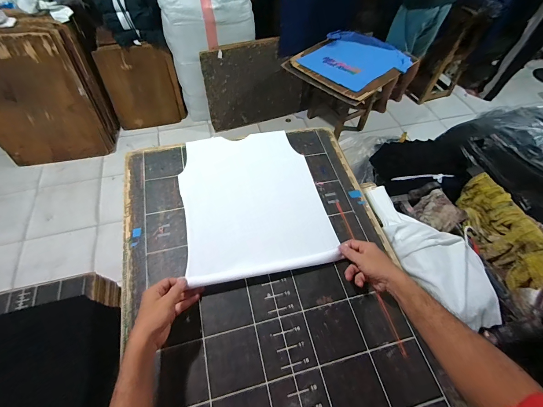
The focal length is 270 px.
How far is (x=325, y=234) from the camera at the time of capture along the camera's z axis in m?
0.641

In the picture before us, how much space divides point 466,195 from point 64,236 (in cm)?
209.2

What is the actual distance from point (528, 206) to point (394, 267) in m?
1.352

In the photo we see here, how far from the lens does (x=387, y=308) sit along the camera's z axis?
0.560 meters

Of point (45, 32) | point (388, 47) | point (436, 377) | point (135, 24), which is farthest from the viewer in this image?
point (388, 47)

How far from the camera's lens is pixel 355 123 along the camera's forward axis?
2330mm

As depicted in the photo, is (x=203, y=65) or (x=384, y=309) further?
(x=203, y=65)

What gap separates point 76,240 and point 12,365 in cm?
69.7

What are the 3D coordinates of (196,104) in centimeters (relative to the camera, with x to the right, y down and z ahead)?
(-57.9, -77.0, 208.2)

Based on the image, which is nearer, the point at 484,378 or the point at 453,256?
the point at 484,378

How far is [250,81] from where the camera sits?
81.67 inches

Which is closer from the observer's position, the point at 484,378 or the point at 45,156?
the point at 484,378

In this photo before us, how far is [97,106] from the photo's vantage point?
6.176ft

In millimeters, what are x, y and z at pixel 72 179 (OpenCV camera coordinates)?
(-1374, -168, 1851)

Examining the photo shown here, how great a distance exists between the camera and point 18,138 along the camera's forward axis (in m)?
1.841

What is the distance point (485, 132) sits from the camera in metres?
1.314

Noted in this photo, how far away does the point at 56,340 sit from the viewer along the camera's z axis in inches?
48.61

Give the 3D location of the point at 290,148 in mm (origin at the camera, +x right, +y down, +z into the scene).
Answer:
(54, -158, 776)

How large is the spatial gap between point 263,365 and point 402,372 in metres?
0.259

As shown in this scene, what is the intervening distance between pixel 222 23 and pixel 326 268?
68.88 inches

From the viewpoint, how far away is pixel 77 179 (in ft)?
6.112

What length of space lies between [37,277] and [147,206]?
1.361m

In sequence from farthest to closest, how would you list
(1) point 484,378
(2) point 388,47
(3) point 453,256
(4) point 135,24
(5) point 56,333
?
(2) point 388,47 > (4) point 135,24 > (5) point 56,333 > (3) point 453,256 > (1) point 484,378
